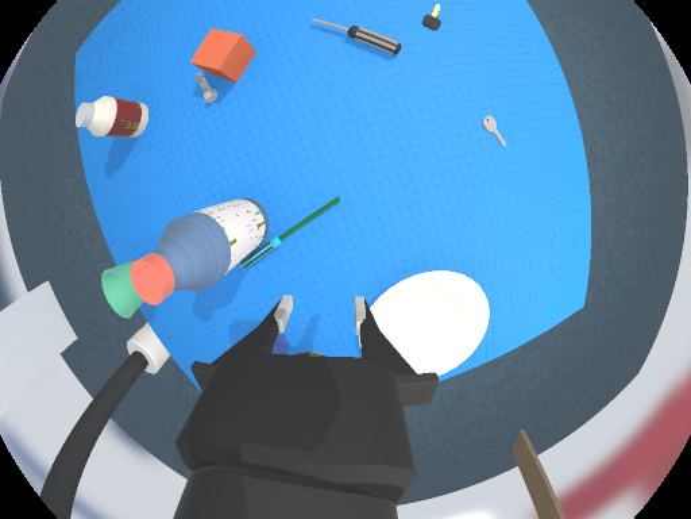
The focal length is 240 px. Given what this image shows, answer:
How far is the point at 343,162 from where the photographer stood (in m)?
0.245

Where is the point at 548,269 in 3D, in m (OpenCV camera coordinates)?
(0.320, 0.016, 0.285)

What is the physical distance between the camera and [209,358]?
13.71 inches

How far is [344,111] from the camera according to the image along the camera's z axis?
0.739ft

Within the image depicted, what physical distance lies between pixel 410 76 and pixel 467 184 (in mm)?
142

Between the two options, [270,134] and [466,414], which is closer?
[270,134]

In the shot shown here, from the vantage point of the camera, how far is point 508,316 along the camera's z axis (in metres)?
0.313

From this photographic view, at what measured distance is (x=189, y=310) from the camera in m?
0.314

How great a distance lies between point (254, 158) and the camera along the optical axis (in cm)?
24.3

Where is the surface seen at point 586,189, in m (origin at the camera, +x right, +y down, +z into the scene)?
(0.389, -0.112, 0.238)

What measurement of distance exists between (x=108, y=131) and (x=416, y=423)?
6.248ft

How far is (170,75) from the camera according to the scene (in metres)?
0.195

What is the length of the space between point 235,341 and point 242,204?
220mm

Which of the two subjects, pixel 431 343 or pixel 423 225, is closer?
pixel 423 225

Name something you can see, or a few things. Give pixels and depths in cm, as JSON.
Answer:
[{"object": "bolt", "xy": [207, 87], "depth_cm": 20.0}, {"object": "plate", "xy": [433, 319], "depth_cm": 30.7}, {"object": "key", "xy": [491, 126], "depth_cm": 22.0}, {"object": "screwdriver", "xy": [278, 239], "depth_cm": 26.5}, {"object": "block", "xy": [224, 54], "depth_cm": 16.0}, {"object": "cup", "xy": [119, 292], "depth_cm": 24.5}]

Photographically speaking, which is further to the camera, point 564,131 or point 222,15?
point 564,131

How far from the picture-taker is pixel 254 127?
0.230 m

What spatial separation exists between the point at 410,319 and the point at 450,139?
0.230m
